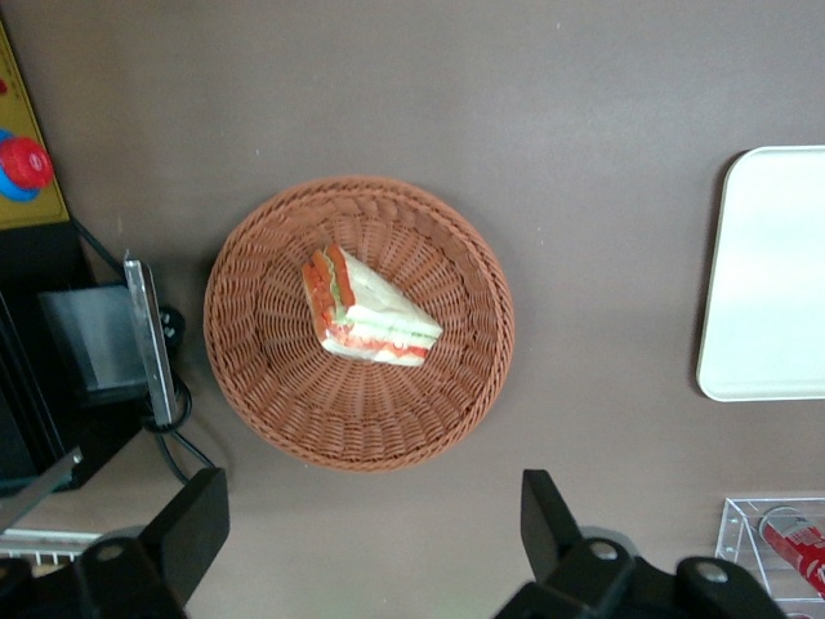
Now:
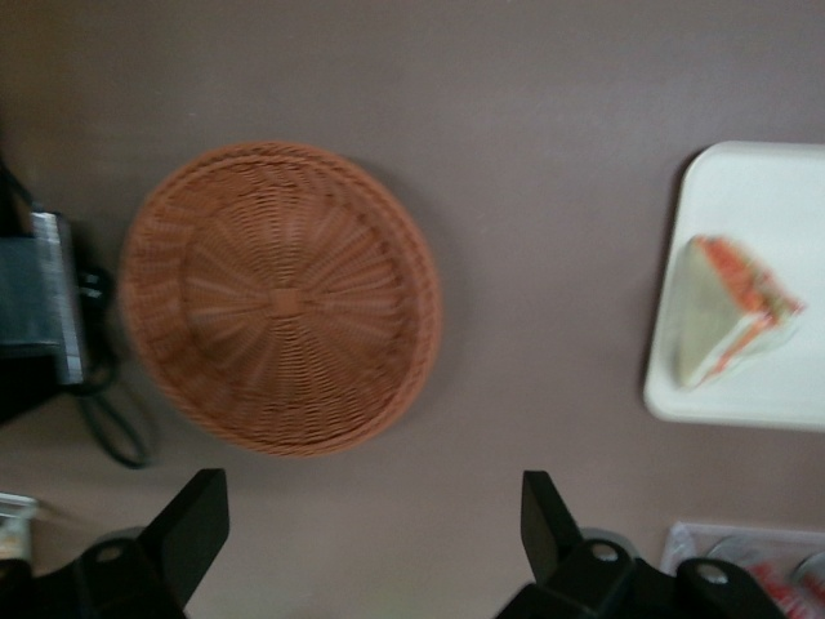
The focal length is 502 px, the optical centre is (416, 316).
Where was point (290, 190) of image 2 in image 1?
[359, 218]
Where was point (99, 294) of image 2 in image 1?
[173, 333]
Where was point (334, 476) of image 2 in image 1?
[408, 485]
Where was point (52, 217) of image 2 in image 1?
[139, 264]
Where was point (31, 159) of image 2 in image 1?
[100, 207]
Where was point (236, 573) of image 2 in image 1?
[316, 587]
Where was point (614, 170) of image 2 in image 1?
[660, 178]
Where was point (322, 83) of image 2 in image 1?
[384, 114]
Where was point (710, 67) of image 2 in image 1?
[744, 77]
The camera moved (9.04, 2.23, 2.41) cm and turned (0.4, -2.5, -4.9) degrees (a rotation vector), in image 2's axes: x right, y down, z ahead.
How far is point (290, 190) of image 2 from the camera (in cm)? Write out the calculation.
Match in image 1: (359, 218)
Lens distortion: small
Corrected for the turn = (359, 218) rotated by (-0.4, 2.5, 4.9) degrees = (389, 218)
Shift in x = 389 - 290 = 99 px
Pixels from centre = 389 - 416 = -27 px
Depth = (focal length * move right - pixels from centre * move ahead) / shift = (502 * 9.04 - (-27) * 2.41) / 99 = (4538.08 - (-65.07)) / 99 = 4603.15 / 99 = 46.5 cm
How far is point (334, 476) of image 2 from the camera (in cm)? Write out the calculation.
Match in image 1: (408, 485)
Lens distortion: small
Corrected for the turn = (408, 485) rotated by (-0.4, 2.5, 4.9) degrees = (415, 488)
Shift in x = 415 - 334 = 81 px
Pixels from centre = 415 - 416 = -1 px
Depth = (focal length * move right - pixels from centre * move ahead) / shift = (502 * 9.04 - (-1) * 2.41) / 81 = (4538.08 - (-2.41)) / 81 = 4540.49 / 81 = 56.1 cm
